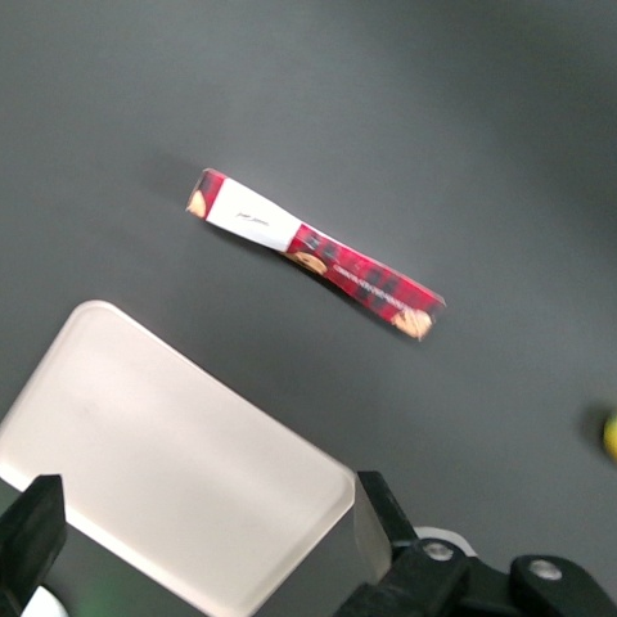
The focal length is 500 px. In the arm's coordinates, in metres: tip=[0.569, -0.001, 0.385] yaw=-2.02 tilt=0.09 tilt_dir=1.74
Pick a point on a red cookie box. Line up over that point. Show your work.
Red cookie box: at (316, 252)
Going straight down, the gripper lands at: (255, 286)
Offset right in the image ~ 0.063 m
Offset up in the image ~ 0.038 m
Image right, in the arm's axes = (cos(yaw), sin(yaw)) = (cos(-2.02), sin(-2.02)) = (-0.434, -0.901)
Image up, in the arm's axes = (-sin(yaw), cos(yaw)) = (0.901, -0.434)
Move = offset right * image right + offset up * image up = 0.063 * (-0.434, -0.901) + 0.038 * (0.901, -0.434) = (0.007, -0.073) m
Target = tip + move = (0.569, -0.001) + (0.007, -0.073) = (0.576, -0.074) m
Distance to move = sqrt(0.007**2 + (-0.073)**2) = 0.073 m
Lined up before the move (within 0.02 m)? 0.073 >= 0.02, so no
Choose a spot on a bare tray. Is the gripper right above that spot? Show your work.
Bare tray: at (169, 464)
Going straight down, the gripper lands at: (255, 286)
Offset right in the image ~ -0.103 m
Offset up in the image ~ -0.211 m
Image right, in the arm's axes = (cos(yaw), sin(yaw)) = (cos(-2.02), sin(-2.02)) = (-0.434, -0.901)
Image up, in the arm's axes = (-sin(yaw), cos(yaw)) = (0.901, -0.434)
Move = offset right * image right + offset up * image up = -0.103 * (-0.434, -0.901) + (-0.211) * (0.901, -0.434) = (-0.145, 0.184) m
Target = tip + move = (0.569, -0.001) + (-0.145, 0.184) = (0.424, 0.183) m
Distance to move = sqrt((-0.145)**2 + 0.184**2) = 0.234 m
Lined up (within 0.02 m)? 0.234 >= 0.02, so no
